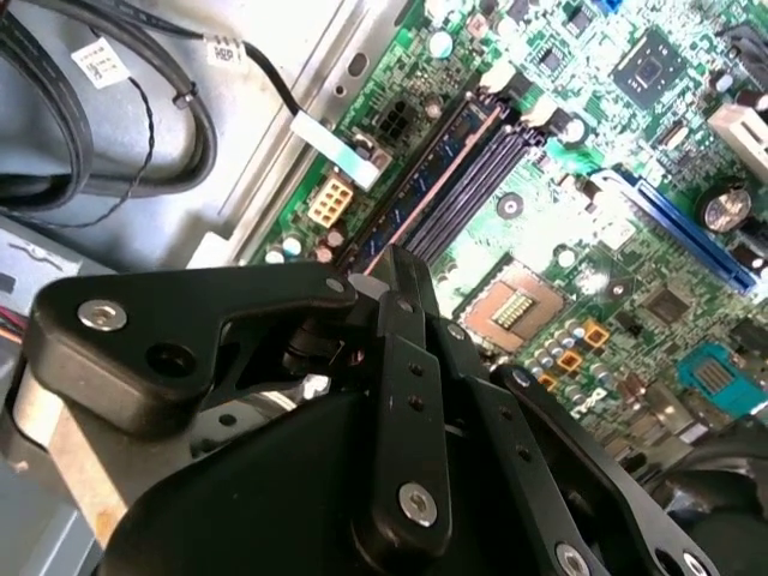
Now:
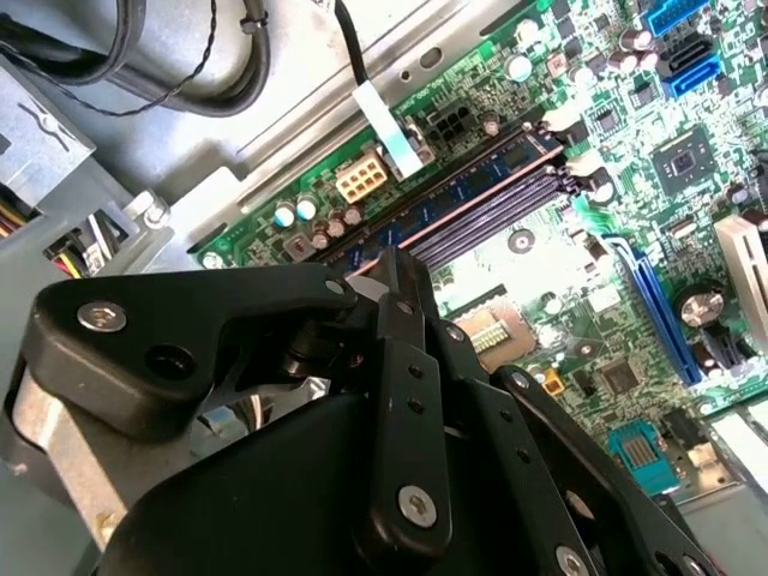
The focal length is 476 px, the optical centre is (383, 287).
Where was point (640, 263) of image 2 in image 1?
[639, 188]
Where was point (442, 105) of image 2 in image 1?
[381, 105]
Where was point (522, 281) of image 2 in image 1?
[526, 244]
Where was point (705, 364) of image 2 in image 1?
[753, 266]
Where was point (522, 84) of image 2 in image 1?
[451, 57]
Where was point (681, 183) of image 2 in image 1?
[654, 92]
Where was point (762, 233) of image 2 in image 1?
[762, 112]
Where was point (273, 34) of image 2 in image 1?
[208, 98]
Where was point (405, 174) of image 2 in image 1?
[365, 184]
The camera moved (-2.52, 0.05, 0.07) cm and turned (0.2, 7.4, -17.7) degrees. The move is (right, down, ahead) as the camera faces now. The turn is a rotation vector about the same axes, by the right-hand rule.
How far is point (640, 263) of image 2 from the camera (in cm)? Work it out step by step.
Same point in image 1: (639, 188)
Lens distortion: small
Without the rotation = (639, 188) rotated by (-0.2, -7.4, 17.7) degrees = (581, 264)
Parallax in x = 581 - 640 = -59 px
Pixels from centre = 581 - 383 = 198 px
Depth = (focal length * move right - pixels from centre * move ahead) / parallax = (476 * (-2.52) - 198 * 0.07) / (-59) = (-1199.52 - 13.86) / (-59) = -1213.38 / (-59) = 20.6 cm
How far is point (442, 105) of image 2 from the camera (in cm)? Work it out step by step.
Same point in image 1: (381, 105)
Lens distortion: small
Without the rotation = (381, 105) rotated by (-0.2, -7.4, 17.7) degrees = (376, 105)
Parallax in x = 376 - 442 = -66 px
Pixels from centre = 376 - 383 = -7 px
Depth = (focal length * move right - pixels from centre * move ahead) / parallax = (476 * (-2.52) - (-7) * 0.07) / (-66) = (-1199.52 - (-0.49)) / (-66) = -1199.03 / (-66) = 18.2 cm
